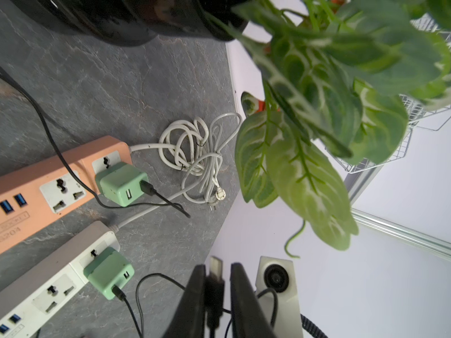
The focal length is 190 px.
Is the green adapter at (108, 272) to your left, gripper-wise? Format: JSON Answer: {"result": true}
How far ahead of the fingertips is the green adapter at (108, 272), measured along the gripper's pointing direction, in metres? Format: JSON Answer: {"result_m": 0.093}
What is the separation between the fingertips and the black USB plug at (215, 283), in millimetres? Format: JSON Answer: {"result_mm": 19}
